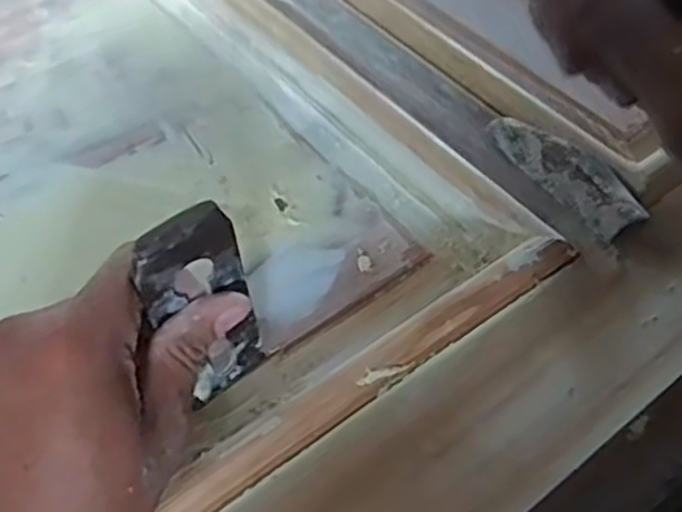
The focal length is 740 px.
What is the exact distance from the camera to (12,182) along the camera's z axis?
487 millimetres

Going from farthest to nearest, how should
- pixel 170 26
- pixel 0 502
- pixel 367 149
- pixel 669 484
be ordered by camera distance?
pixel 170 26 > pixel 367 149 > pixel 669 484 > pixel 0 502

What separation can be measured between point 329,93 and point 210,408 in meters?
0.249

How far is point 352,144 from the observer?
49.9 centimetres

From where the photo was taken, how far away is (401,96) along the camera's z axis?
51.8 cm

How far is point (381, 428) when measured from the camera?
0.350 m

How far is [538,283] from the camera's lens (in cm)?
38.9

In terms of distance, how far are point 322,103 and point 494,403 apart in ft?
0.862

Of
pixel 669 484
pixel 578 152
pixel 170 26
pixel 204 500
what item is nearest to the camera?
pixel 204 500

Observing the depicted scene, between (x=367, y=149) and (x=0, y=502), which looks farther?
(x=367, y=149)

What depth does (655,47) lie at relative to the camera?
0.209m

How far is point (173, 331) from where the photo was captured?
0.305 metres

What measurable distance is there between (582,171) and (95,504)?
0.308m

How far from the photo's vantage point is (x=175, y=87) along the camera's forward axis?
1.802 ft

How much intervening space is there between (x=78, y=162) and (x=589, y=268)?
1.069ft

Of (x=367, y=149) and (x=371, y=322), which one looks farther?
(x=367, y=149)

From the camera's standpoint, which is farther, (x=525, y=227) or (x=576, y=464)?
(x=525, y=227)

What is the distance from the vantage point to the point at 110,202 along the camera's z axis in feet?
1.550

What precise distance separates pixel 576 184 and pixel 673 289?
0.273 feet

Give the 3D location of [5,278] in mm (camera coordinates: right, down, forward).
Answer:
(-182, 12, 439)

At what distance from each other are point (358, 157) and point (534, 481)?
0.246 meters

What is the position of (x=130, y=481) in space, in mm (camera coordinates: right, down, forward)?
(-71, 78, 268)

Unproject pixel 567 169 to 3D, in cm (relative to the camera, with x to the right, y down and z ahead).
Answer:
(13.8, -5.2, 42.7)
